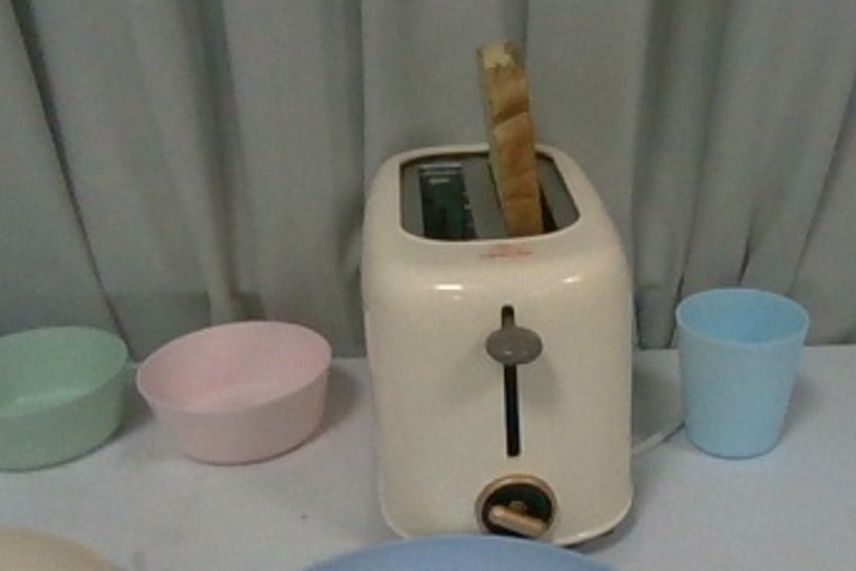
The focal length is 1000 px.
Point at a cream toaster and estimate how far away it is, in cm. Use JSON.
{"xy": [500, 337], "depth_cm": 43.6}
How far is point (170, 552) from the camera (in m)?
0.527
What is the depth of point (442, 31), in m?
0.569
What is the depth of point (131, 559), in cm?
52.1
